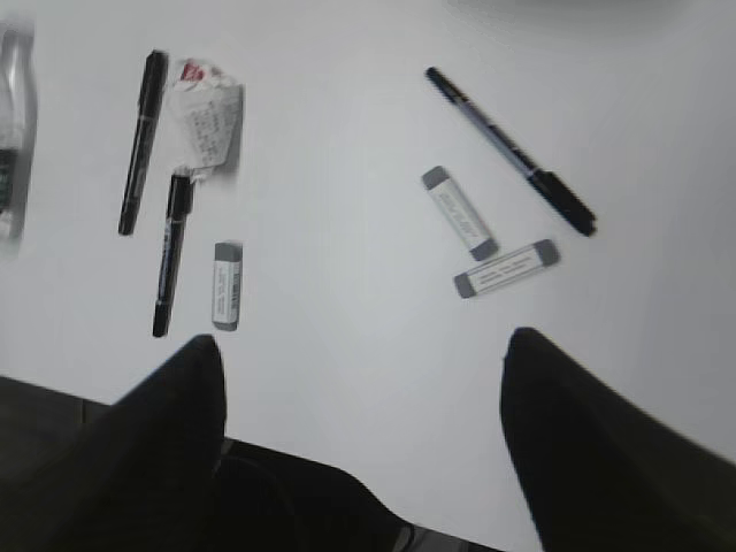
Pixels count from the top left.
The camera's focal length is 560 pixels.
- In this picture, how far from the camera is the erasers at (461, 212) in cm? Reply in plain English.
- The erasers at (461, 212) have a depth from the camera of 35.0 cm.
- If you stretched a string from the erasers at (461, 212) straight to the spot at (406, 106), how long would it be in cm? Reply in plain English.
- A straight line from the erasers at (461, 212) to the spot at (406, 106) would be 7.8 cm long.
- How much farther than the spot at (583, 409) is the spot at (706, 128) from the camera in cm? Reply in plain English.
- Relative to the spot at (583, 409), the spot at (706, 128) is further back by 23.4 cm.
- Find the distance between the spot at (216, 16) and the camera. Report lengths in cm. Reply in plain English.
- The spot at (216, 16) has a depth from the camera of 39.3 cm.
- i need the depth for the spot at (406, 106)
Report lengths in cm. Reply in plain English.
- The camera is separated from the spot at (406, 106) by 36.3 cm.
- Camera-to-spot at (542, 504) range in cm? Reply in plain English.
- Relative to the camera, the spot at (542, 504) sits at a depth of 10.0 cm.
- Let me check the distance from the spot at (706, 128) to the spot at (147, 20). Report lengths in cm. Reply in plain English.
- The distance of the spot at (706, 128) from the spot at (147, 20) is about 37.2 cm.
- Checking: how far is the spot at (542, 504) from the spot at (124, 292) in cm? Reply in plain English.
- The estimated distance from the spot at (124, 292) to the spot at (542, 504) is 39.9 cm.
